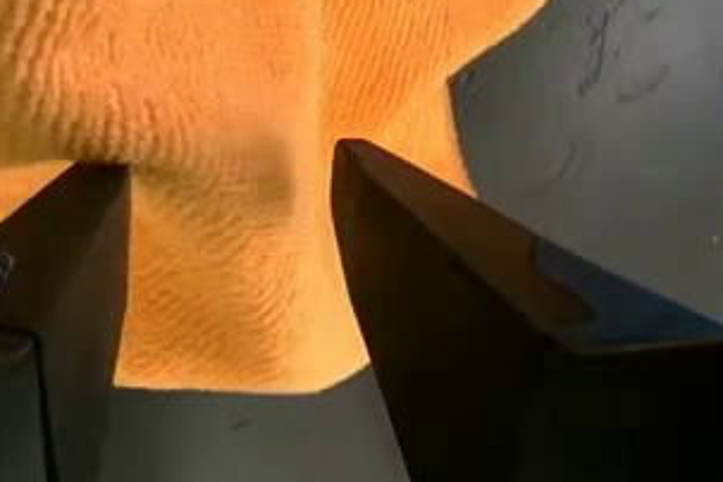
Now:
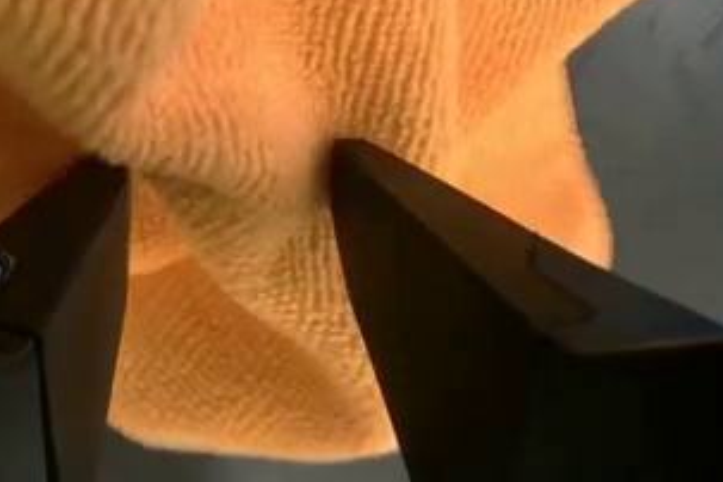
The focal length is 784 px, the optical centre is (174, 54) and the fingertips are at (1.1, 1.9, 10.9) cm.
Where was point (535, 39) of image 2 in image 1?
[417, 63]
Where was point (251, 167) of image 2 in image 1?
[202, 157]
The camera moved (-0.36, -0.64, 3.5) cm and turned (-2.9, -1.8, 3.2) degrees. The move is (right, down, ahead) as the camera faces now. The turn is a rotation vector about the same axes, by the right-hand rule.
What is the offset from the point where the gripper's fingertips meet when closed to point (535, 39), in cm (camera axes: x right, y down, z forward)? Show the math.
Match in image 1: (417, 63)
Lens distortion: small
With the camera's turn undone = (417, 63) rotated by (2.9, 1.8, -3.2) degrees = (444, 9)
Shift in x = 444 - 535 = -91 px
Pixels from centre = 444 - 174 = 270 px
Depth = (focal length × move right - pixels from centre × move ahead) / shift = (784 × (-0.36) - 270 × 3.5) / (-91) = (-282.24 - 945) / (-91) = -1227.24 / (-91) = 13.5 cm
Right of the camera = (x - centre x) × depth / focal length = (535 - 174) × 13.5 / 784 = 6.2 cm
Down from the camera = (y - centre y) × depth / focal length = (39 - 54) × 13.5 / 784 = -0.3 cm
Offset = (right, down, depth) - fingertips = (6.2, -0.3, 13.5) - (1.1, 1.9, 10.9) = (5.1, -2.2, 2.6) cm
Between the fingers? no
